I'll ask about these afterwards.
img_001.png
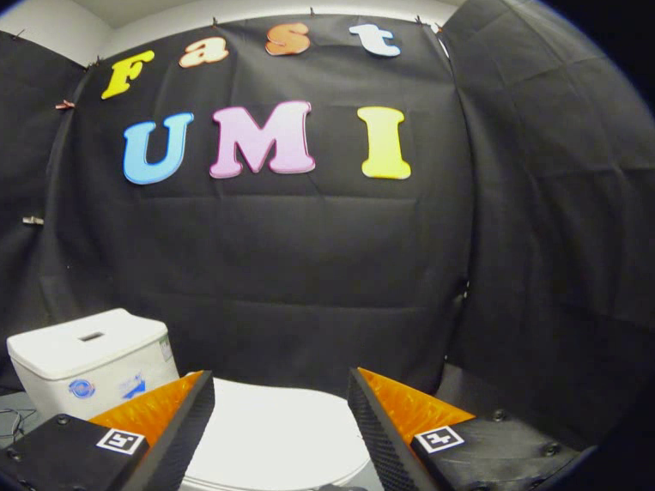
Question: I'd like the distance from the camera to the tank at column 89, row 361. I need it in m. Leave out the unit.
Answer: 0.293

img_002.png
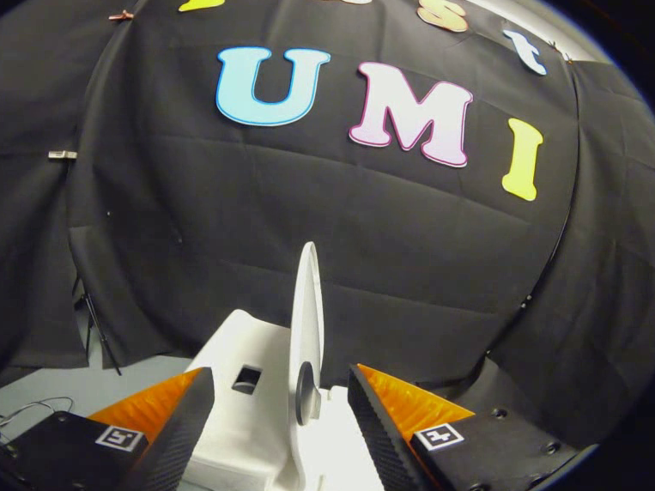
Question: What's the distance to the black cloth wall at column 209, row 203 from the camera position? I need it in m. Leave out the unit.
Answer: 0.749

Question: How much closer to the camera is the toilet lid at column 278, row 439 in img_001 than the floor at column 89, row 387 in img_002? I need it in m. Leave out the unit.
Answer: 0.233

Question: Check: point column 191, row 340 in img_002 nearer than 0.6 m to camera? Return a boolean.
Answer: False

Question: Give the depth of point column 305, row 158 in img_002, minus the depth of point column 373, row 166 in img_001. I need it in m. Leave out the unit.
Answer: -0.147

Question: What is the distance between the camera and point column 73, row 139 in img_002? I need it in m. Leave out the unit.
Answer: 0.545

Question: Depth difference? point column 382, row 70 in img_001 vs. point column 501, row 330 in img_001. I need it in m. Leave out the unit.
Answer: 0.162

